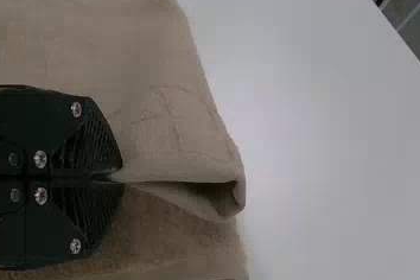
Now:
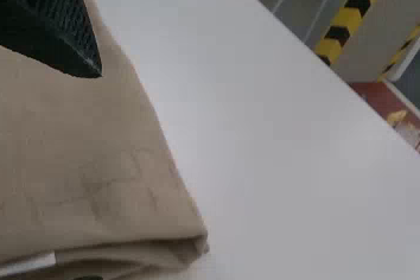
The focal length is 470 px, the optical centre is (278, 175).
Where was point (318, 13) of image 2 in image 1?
out of view
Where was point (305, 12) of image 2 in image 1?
out of view
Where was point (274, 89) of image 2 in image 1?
[405, 158]
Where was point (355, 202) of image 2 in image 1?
out of view
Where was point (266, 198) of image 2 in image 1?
out of view
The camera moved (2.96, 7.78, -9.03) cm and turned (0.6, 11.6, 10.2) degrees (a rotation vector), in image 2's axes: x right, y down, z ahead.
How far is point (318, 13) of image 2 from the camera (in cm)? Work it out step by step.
Same point in image 1: out of view, so can't triangulate
Depth ≈ 245.3 cm
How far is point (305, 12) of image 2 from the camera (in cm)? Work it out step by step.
Same point in image 1: out of view, so can't triangulate
Depth ≈ 248.2 cm
